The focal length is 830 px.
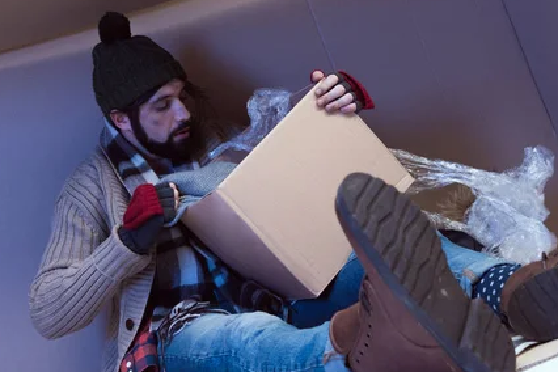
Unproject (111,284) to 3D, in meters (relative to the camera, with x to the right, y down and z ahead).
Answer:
(-0.26, 0.15, 1.31)

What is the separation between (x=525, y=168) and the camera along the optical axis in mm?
1508

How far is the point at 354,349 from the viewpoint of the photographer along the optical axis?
86 centimetres

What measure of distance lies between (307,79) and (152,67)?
369 millimetres

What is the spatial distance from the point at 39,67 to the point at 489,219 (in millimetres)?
938

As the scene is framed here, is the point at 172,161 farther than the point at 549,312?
Yes

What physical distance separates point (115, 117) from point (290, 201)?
0.48 metres

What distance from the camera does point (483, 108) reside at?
5.69 feet

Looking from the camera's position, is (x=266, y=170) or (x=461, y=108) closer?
(x=266, y=170)

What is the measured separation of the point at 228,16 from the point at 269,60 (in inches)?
5.0

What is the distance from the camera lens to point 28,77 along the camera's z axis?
66.5 inches

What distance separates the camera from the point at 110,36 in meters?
1.52

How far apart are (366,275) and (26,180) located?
1059mm

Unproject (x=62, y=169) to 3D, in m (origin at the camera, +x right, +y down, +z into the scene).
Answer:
(-0.44, -0.03, 1.70)

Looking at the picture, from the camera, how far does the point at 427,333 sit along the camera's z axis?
774 mm

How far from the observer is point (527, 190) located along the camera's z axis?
57.4 inches

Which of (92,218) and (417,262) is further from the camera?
(92,218)

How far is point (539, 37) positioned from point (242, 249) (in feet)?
2.61

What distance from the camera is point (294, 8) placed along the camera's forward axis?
174 centimetres

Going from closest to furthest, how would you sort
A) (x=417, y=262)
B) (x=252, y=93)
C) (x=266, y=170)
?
(x=417, y=262), (x=266, y=170), (x=252, y=93)

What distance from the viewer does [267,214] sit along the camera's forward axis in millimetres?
1193

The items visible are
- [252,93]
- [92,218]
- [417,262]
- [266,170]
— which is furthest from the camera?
[252,93]

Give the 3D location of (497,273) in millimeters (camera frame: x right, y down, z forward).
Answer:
(293, 117, 1105)
